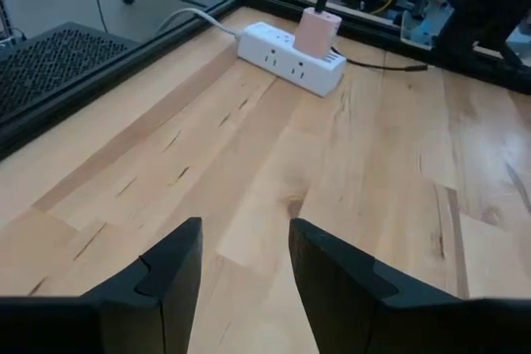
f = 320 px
With a left-right mirroring error, which side of the gripper would the pink adapter show up on in the camera image, right or left?

left

Would nudging the white power strip a little to the right in the camera's view make the gap between the white power strip and the gripper larger or smaller?

larger

If the gripper closed right now aiming at the white power strip, on which side of the gripper, from the camera's view, would the white power strip be left behind, left or right?

right

Which direction, left or right, do you sweep the pink adapter to get it farther from the gripper, as the camera sees it?

right

